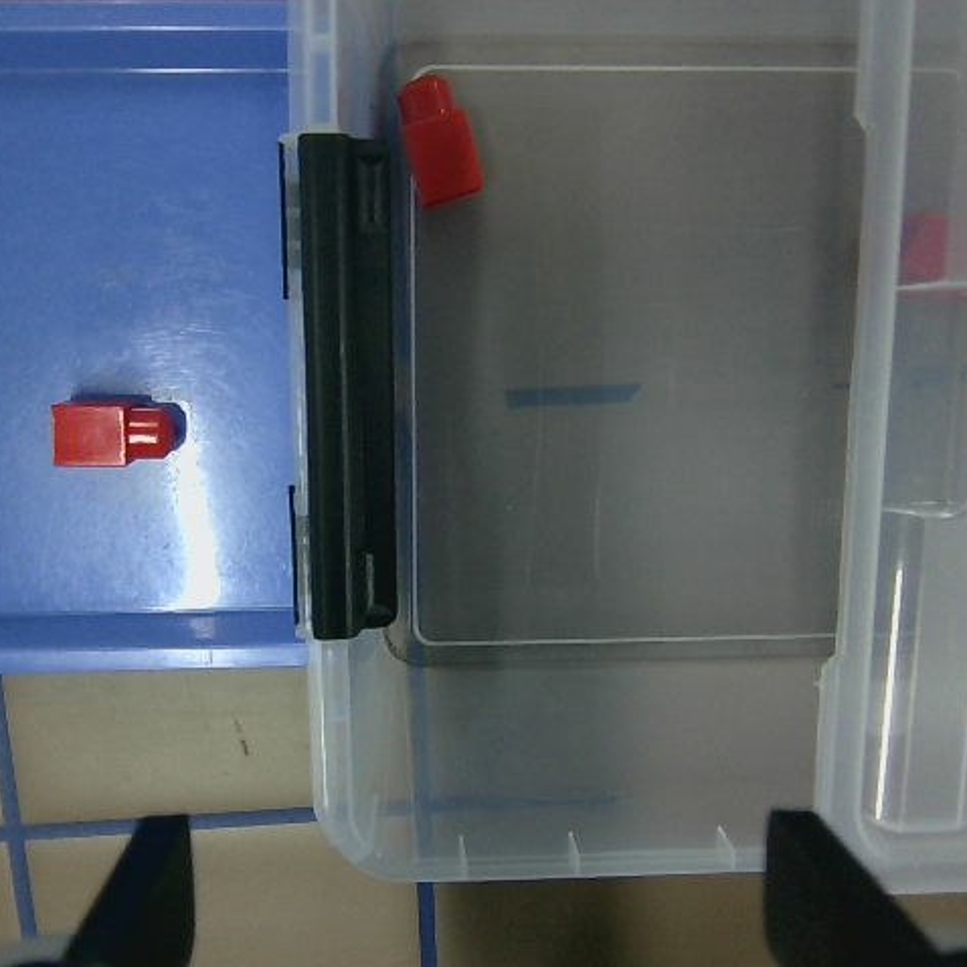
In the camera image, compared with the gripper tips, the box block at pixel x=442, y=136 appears higher.
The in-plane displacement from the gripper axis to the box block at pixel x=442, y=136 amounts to 0.2 cm to the right and 19.4 cm up.
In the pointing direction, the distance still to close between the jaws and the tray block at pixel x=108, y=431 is 32.4 cm.
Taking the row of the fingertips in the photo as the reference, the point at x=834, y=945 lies below it.
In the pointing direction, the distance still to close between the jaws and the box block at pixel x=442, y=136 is 31.0 cm.
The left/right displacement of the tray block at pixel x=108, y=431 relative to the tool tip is 16.7 cm to the left.
